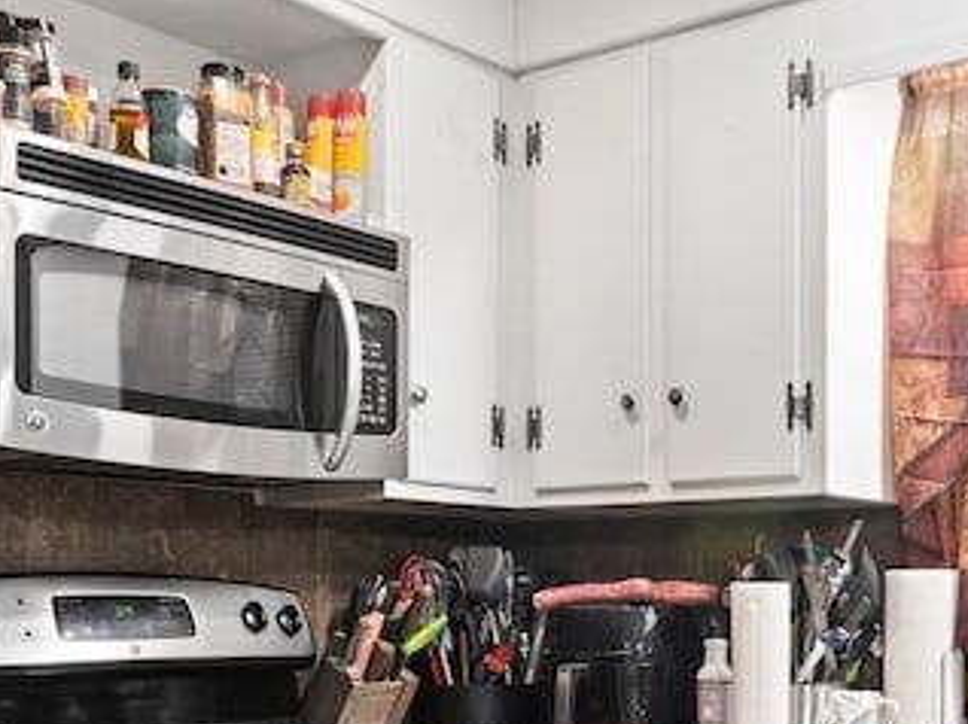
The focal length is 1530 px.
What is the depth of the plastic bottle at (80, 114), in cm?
241.7
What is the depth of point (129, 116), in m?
2.504
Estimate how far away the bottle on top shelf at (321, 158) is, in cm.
282.6
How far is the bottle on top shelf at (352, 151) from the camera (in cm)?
285.4
